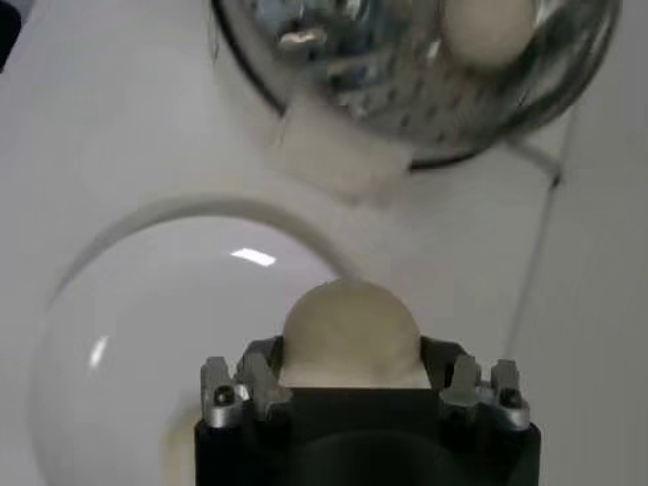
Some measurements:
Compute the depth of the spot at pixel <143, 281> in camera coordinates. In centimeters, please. 42.8
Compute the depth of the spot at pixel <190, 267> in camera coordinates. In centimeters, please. 43.8
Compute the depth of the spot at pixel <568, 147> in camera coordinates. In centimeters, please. 58.3
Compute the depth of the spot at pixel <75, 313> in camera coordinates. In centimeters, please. 41.0
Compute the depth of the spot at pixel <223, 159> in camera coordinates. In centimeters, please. 45.7
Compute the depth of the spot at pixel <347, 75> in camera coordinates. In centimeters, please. 33.9
